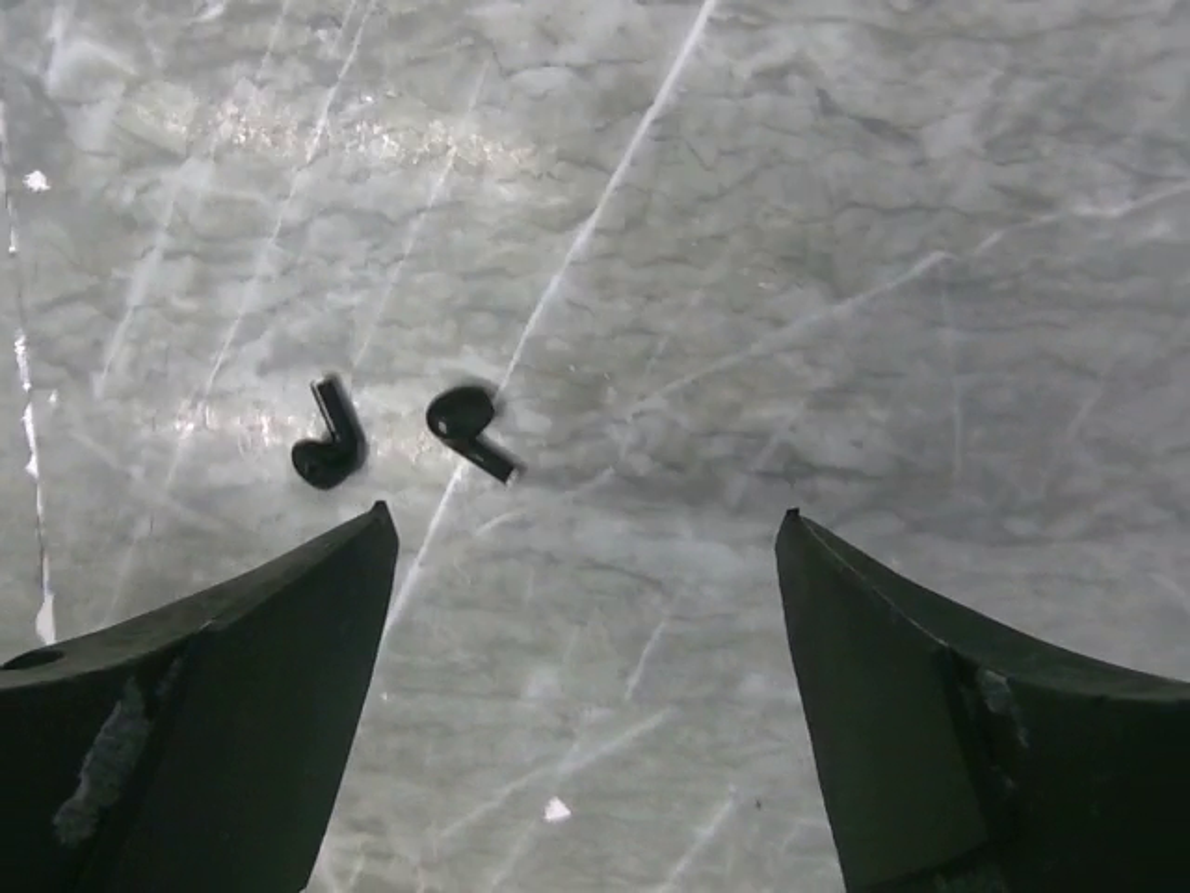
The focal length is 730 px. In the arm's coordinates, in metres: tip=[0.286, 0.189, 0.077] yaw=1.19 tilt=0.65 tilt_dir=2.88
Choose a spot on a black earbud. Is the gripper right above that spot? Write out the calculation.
Black earbud: at (460, 410)
Spot straight below the gripper: (612, 456)
Gap right in the picture ≈ -0.042 m
Gap up in the picture ≈ 0.013 m
Picture right, in the arm's axes = (cos(yaw), sin(yaw)) = (cos(1.19), sin(1.19)) = (0.372, 0.928)
Picture up, in the arm's axes = (-sin(yaw), cos(yaw)) = (-0.928, 0.372)
Move = gap right × picture right + gap up × picture up = -0.042 × (0.372, 0.928) + 0.013 × (-0.928, 0.372) = (-0.028, -0.034) m
Goal = tip + move = (0.286, 0.189) + (-0.028, -0.034) = (0.258, 0.155) m
Distance to move = √((-0.028)² + (-0.034)²) = 0.044 m
Lined up (within 0.02 m)? 0.044 ≥ 0.02, so no
